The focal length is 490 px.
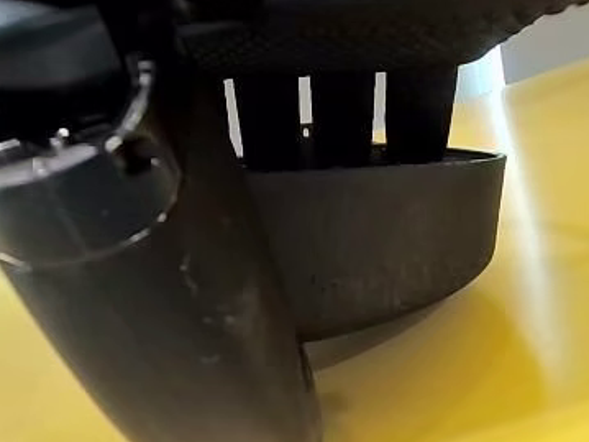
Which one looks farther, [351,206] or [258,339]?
[351,206]

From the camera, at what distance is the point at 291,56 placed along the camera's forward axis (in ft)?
0.232

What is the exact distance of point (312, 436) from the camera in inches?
2.88

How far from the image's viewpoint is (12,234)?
0.156 ft

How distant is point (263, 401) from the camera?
2.50 inches

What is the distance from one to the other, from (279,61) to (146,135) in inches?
1.14

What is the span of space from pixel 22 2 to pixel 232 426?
5.4 cm

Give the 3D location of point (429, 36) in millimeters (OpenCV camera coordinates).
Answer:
(18, -25, 69)

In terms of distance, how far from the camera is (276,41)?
0.216 feet

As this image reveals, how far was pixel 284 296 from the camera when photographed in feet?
0.231

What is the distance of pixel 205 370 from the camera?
58 mm

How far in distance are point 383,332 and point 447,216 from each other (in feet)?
0.157

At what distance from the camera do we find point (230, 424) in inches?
2.44

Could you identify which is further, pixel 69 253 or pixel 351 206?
pixel 351 206

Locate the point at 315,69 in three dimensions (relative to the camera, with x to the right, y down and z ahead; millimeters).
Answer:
(3, -23, 77)

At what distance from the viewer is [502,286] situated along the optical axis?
0.136 meters

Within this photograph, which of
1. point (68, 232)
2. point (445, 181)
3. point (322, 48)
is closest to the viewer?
point (68, 232)

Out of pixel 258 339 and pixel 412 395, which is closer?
pixel 258 339

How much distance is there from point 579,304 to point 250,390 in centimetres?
9.6

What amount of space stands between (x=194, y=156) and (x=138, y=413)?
0.106 feet

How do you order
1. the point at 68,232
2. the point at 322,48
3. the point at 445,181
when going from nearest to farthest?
1. the point at 68,232
2. the point at 322,48
3. the point at 445,181

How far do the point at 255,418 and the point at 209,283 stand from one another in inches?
0.82

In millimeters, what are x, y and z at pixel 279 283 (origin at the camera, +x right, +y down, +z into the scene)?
(-2, 9, 69)
